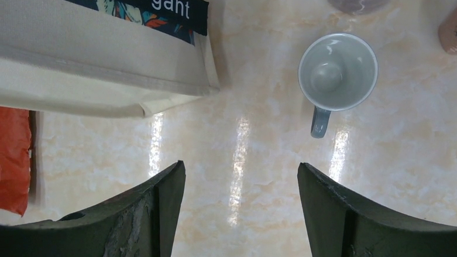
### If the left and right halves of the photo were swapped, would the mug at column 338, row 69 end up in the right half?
no

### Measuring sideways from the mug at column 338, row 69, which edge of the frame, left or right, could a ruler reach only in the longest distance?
left

